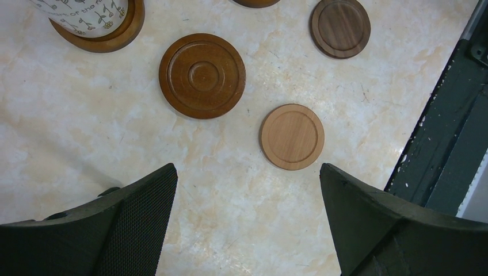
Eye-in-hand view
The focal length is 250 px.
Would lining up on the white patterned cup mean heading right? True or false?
False.

